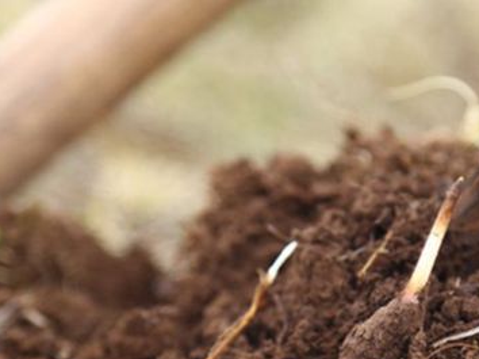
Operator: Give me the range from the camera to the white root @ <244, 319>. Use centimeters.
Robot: 28.9 cm
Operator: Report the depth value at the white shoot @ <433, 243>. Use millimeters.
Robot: 268 mm
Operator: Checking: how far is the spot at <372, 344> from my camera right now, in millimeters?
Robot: 262 mm
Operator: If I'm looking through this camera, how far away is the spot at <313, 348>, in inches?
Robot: 11.3 in
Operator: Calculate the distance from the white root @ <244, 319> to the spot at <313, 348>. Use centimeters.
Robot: 1.6 cm
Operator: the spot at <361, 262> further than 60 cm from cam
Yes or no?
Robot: No
